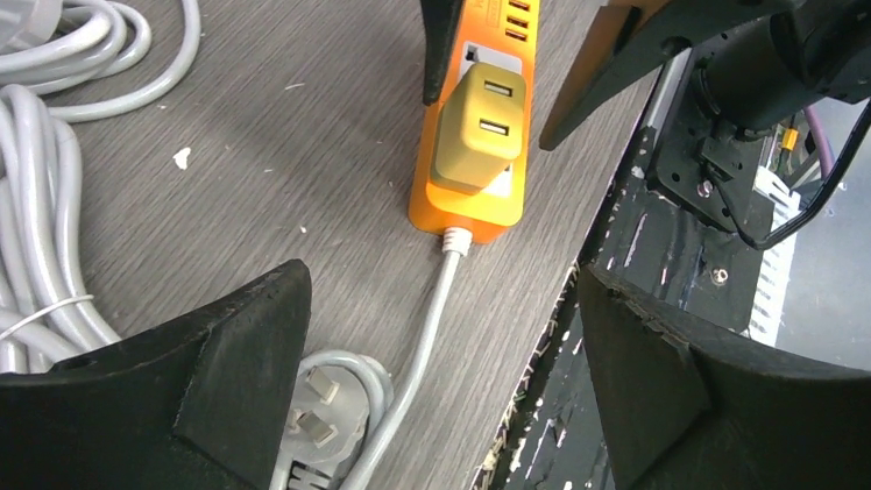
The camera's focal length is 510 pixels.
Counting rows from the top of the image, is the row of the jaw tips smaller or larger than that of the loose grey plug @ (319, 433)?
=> smaller
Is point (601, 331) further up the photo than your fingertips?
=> no
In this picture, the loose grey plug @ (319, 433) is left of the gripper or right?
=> left
